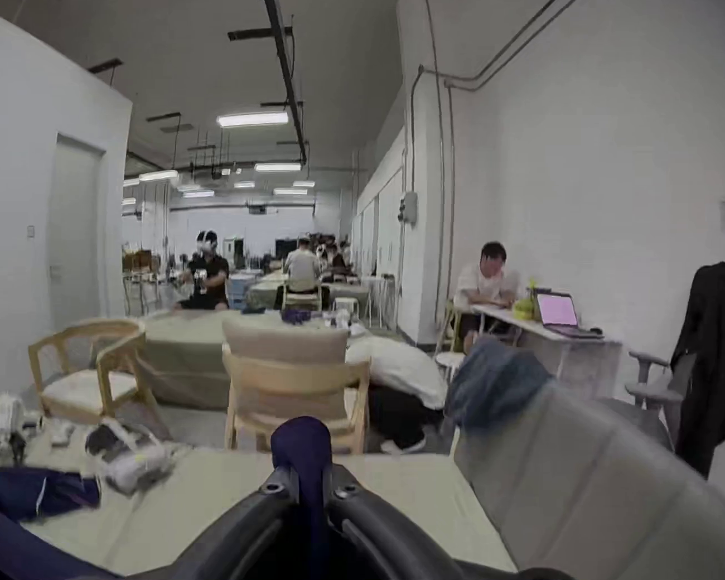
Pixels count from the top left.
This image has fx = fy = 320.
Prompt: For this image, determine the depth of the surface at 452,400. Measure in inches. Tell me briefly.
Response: The depth of the surface at 452,400 is 28.9 inches.

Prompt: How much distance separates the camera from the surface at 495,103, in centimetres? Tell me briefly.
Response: From where the picture was taken, the surface at 495,103 is about 291.8 centimetres away.

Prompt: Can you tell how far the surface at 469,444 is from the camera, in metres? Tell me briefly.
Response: Relative to the camera, the surface at 469,444 sits at a depth of 0.760 metres.

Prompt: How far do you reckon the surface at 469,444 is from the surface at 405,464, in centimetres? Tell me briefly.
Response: The real-world distance between the surface at 469,444 and the surface at 405,464 is approximately 19.5 centimetres.

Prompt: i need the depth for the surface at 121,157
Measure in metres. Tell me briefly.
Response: From the lens, the surface at 121,157 is about 2.795 metres away.

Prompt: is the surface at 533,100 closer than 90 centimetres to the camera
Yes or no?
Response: no

